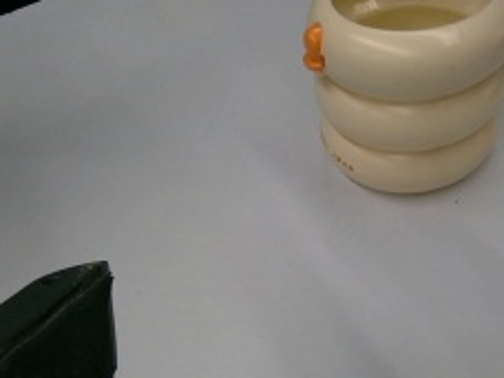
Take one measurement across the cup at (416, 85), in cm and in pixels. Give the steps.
True size ~ 9.1 cm
Edge pixels: (319, 85), (502, 85)
Size in the image = 502 - 319 = 183 px
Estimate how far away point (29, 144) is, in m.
0.362
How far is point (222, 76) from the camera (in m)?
0.376
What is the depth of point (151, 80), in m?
0.388
